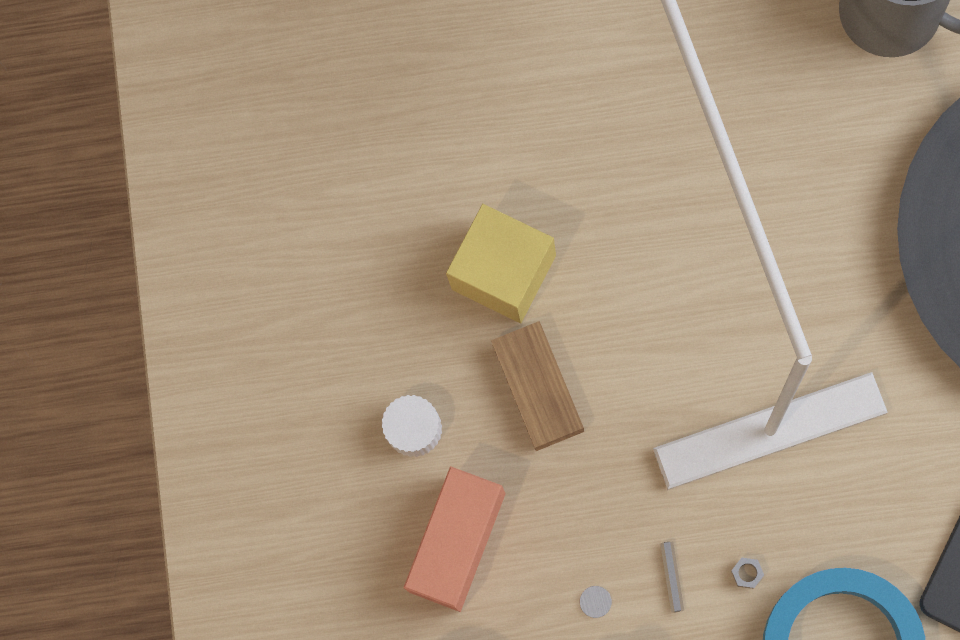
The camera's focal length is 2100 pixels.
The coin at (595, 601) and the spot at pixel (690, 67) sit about 0.4 metres from each other.
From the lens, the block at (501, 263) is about 1.4 metres away.
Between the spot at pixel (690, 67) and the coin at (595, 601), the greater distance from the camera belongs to the coin at (595, 601).
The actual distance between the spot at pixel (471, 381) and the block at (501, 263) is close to 0.1 metres.
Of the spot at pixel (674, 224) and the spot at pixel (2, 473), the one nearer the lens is the spot at pixel (674, 224).
